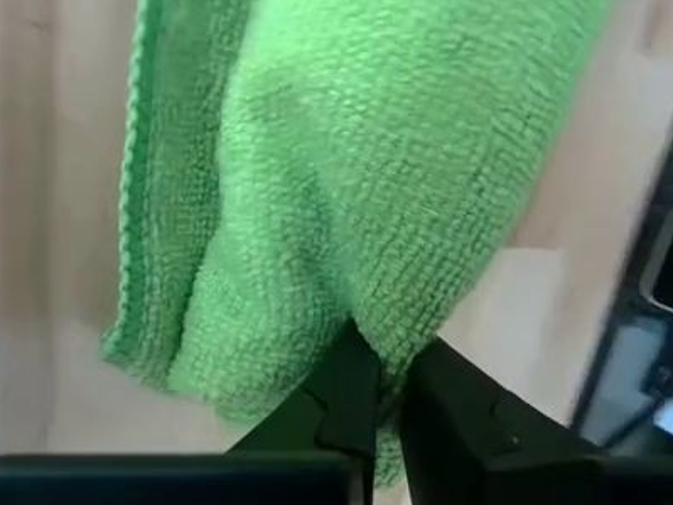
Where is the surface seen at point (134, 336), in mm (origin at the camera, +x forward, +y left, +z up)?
(106, 39, -16)

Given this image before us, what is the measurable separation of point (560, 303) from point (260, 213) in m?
0.16

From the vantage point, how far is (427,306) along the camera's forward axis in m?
0.09

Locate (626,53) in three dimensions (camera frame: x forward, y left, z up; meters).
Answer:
(0.182, -0.098, 0.067)

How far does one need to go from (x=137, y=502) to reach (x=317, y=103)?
0.233 ft

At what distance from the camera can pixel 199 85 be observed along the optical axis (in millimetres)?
99

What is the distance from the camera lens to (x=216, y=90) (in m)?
0.10

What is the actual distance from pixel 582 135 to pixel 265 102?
13.0 centimetres

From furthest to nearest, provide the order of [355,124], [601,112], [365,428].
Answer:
1. [601,112]
2. [355,124]
3. [365,428]

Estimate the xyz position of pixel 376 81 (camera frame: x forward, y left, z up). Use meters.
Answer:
(0.090, -0.007, 0.028)

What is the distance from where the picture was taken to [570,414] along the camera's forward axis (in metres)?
0.26

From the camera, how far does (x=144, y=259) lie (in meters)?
0.10

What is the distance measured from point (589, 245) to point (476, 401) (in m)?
0.16

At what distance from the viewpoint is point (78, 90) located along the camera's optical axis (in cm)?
8.9

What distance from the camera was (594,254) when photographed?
0.713 ft

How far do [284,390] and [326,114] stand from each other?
5.2 cm

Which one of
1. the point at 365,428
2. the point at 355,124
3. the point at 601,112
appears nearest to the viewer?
the point at 365,428

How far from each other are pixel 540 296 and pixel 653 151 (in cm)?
7.9

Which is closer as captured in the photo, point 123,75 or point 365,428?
point 365,428

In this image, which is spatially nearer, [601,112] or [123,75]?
[123,75]

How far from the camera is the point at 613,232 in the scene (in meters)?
0.22

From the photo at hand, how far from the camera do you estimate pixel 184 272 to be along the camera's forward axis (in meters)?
0.11
